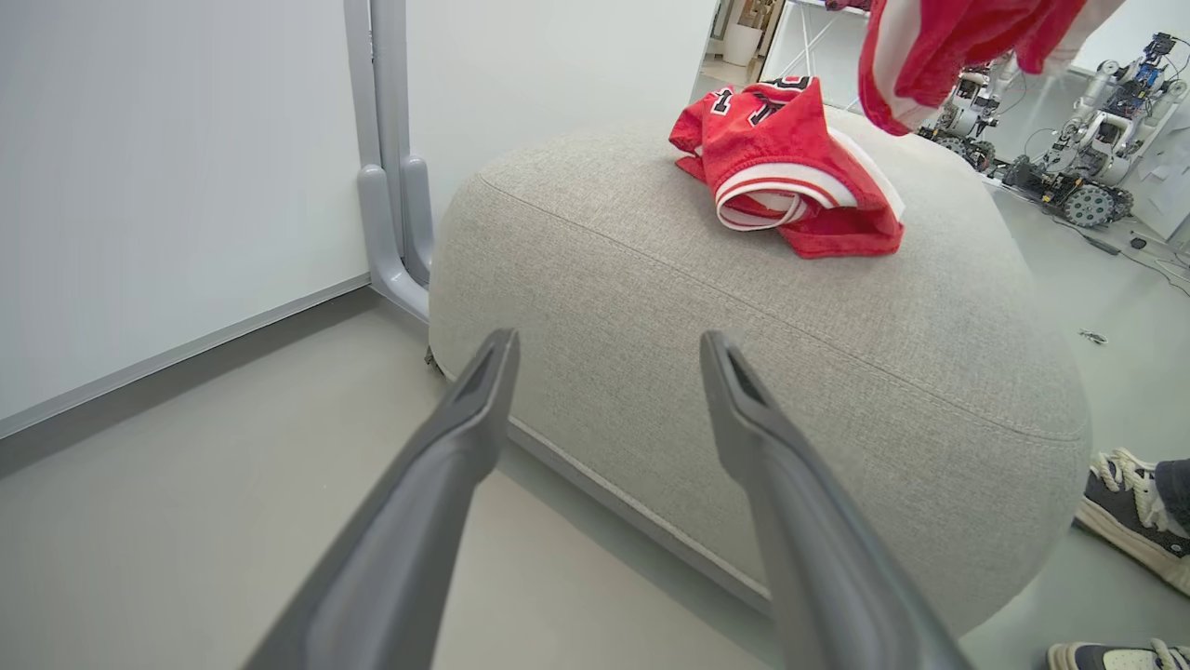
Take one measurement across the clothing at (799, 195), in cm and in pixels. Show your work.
Real size ≈ 15.7 cm
Endpoints: (723, 88), (842, 255)
Apparent size = √((842 − 723)² + (255 − 88)²) = 205 px
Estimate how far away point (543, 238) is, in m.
0.37
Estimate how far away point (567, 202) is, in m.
0.38
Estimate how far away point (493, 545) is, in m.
0.47
